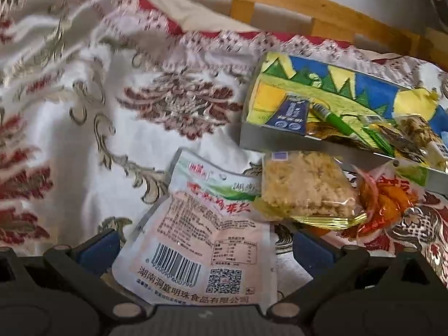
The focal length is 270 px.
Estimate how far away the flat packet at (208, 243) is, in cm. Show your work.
Real size ≈ 9.1 cm
Opposite edges: (144, 217), (276, 271)
Apparent size = √((276 - 144)² + (271 - 217)²) = 143 px
Depth = focal length × real size / apparent size = 270 × 9.1 / 143 = 17.2 cm
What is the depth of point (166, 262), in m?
0.152
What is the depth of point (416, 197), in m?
0.209
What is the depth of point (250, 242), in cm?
18.1
